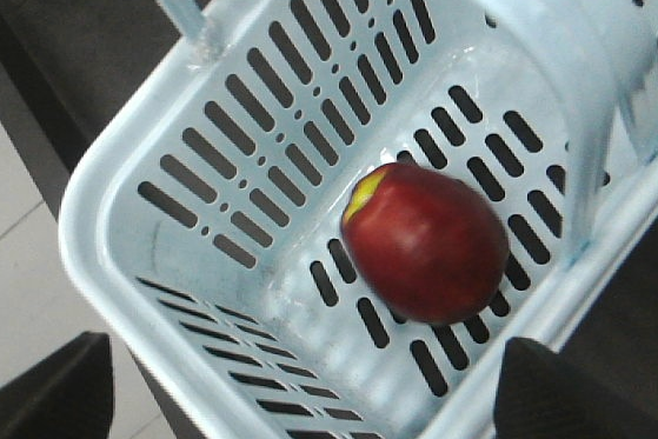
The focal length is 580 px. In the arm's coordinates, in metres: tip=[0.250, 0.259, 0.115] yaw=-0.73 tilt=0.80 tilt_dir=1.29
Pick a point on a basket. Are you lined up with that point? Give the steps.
Basket: at (511, 79)
Where the gripper would land if lowered straight down: (463, 417)
Gap right in the image ~ 0.040 m
Gap up in the image ~ 0.190 m
Image right, in the arm's axes = (cos(yaw), sin(yaw)) = (cos(-0.73), sin(-0.73)) = (0.745, -0.667)
Image up, in the arm's axes = (-sin(yaw), cos(yaw)) = (0.667, 0.745)
Move = gap right * image right + gap up * image up = 0.040 * (0.745, -0.667) + 0.190 * (0.667, 0.745) = (0.157, 0.115) m
Target = tip + move = (0.250, 0.259) + (0.157, 0.115) = (0.407, 0.374) m
Length of the move = sqrt(0.157**2 + 0.115**2) = 0.195 m
Lined up (within 0.02 m)? 0.195 >= 0.02, so no
